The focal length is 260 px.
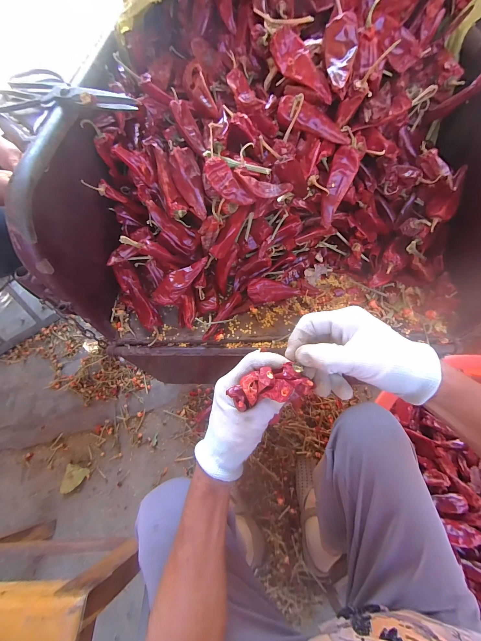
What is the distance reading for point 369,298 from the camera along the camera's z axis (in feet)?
1.330

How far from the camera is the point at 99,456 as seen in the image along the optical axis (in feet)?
2.372

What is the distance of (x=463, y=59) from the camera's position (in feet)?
1.127

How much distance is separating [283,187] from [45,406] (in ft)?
2.806

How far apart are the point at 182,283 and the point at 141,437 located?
56.8 centimetres

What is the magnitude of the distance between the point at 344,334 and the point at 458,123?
1.291 ft

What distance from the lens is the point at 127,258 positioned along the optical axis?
0.411m

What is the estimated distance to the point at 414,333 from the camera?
38.8 centimetres

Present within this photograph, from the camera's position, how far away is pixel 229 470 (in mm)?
255

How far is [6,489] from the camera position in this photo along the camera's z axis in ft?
2.283

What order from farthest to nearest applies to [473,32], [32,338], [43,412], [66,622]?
[32,338]
[43,412]
[473,32]
[66,622]

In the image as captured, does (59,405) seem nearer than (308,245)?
No

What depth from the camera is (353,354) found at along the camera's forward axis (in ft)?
0.761

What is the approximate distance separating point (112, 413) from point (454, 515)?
80.8cm

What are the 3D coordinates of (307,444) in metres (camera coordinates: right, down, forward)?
(0.176, 0.329, 0.687)

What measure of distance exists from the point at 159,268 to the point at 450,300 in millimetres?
434

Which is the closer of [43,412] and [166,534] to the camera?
[166,534]

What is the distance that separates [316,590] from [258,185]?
80.0cm

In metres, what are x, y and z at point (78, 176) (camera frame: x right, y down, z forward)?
(-0.210, -0.187, 0.336)

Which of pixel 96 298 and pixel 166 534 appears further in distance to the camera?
pixel 96 298

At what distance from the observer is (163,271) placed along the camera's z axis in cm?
40.9

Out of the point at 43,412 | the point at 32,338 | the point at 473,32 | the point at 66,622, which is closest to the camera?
the point at 66,622

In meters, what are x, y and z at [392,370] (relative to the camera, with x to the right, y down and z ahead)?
(0.130, 0.043, 0.223)
